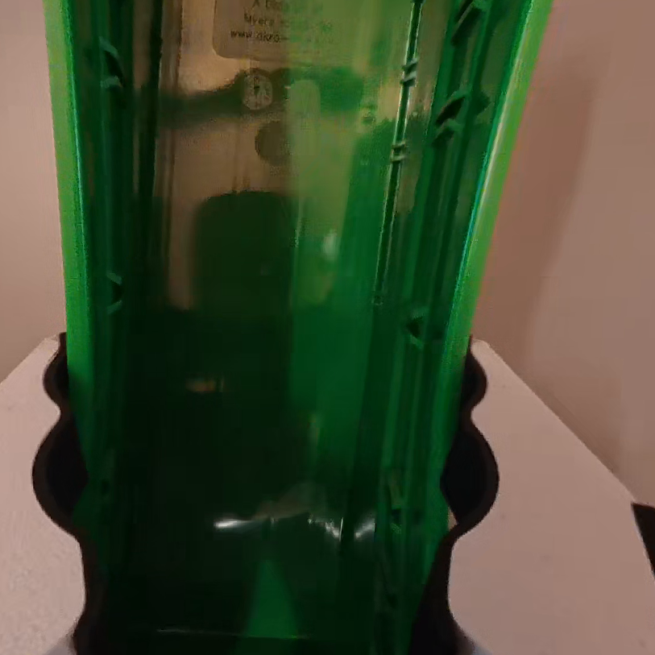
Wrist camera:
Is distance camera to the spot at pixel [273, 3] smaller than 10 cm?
no
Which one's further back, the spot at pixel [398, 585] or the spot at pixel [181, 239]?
the spot at pixel [181, 239]
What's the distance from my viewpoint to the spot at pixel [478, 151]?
13.1 cm
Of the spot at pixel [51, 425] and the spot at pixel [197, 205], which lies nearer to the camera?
the spot at pixel [51, 425]
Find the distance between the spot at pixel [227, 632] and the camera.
20.1 cm
